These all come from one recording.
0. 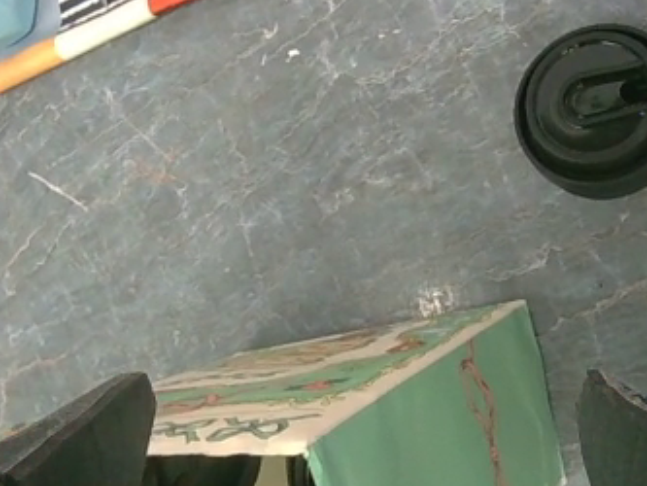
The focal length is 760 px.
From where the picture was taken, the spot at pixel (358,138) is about 49.8 centimetres away.
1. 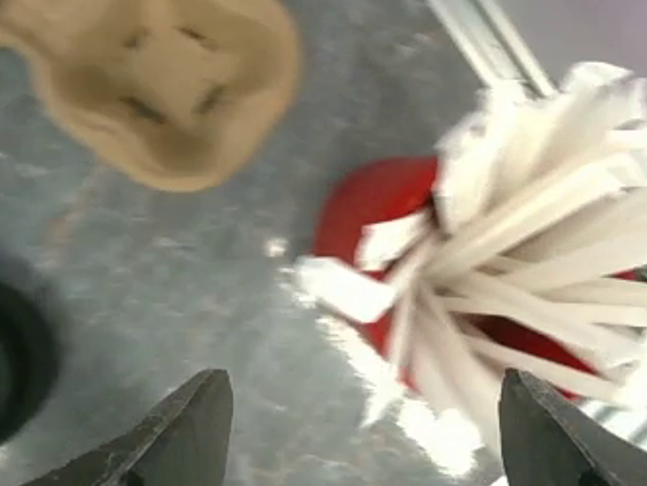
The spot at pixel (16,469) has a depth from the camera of 40.8 centimetres.
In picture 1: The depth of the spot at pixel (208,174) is 35.6 centimetres.
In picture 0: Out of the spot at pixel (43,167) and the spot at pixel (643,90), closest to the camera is the spot at pixel (643,90).
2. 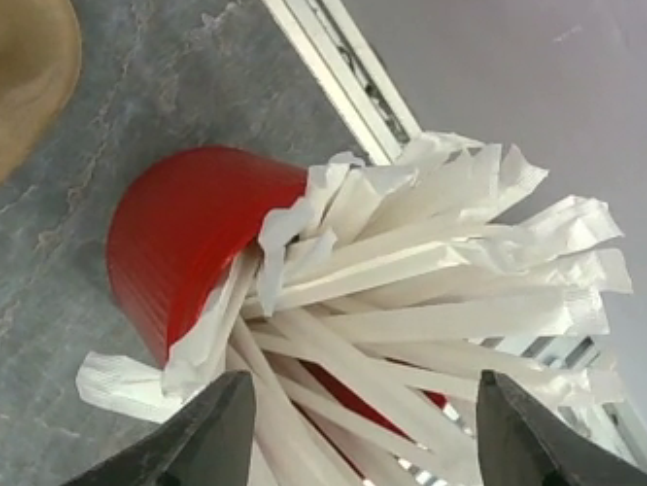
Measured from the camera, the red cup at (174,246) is 26.9 centimetres away.
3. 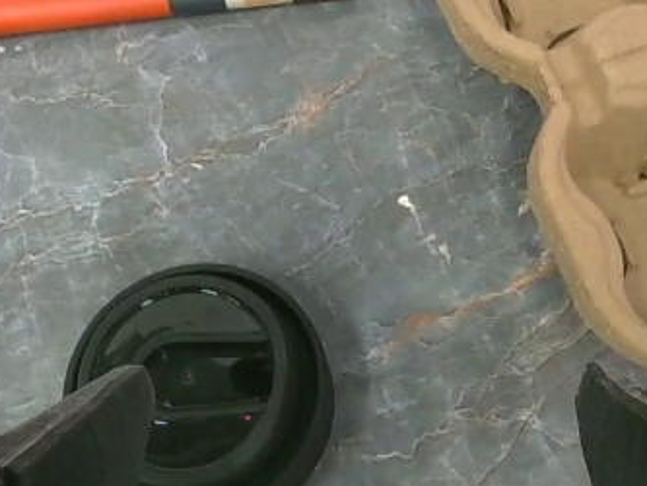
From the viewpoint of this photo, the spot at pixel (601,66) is 25.0 centimetres away.
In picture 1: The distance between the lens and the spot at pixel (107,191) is 40.5 centimetres.
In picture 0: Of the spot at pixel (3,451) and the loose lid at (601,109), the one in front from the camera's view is the spot at pixel (3,451).
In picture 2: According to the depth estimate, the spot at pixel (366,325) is 26.1 centimetres from the camera.
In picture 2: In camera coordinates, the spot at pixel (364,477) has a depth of 25.2 centimetres.
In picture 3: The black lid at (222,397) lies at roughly 24.5 centimetres from the camera.
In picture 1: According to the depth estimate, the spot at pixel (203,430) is 12.6 centimetres from the camera.
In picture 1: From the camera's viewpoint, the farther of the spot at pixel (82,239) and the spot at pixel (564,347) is the spot at pixel (82,239).
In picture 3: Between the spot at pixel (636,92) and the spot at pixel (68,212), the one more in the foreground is the spot at pixel (636,92).
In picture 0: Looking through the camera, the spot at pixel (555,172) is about 40.0 centimetres away.
